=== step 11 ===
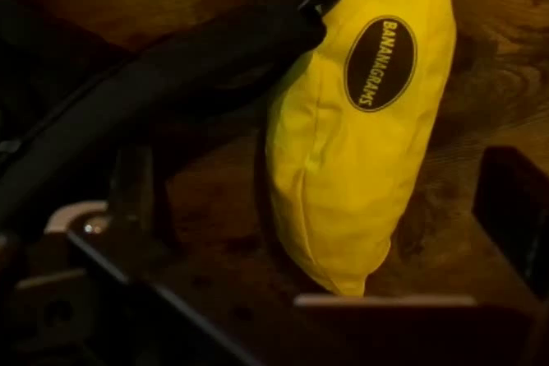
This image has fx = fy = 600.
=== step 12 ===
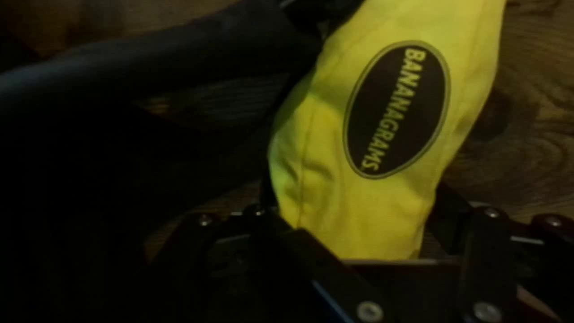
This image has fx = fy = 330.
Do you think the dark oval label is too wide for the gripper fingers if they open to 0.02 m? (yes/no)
Yes
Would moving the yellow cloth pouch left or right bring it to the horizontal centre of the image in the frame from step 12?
left
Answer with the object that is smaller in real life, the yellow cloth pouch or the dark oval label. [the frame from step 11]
dark oval label
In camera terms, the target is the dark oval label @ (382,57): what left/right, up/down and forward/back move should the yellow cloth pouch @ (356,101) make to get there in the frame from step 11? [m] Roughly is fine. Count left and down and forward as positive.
[-0.01, -0.02, -0.01]
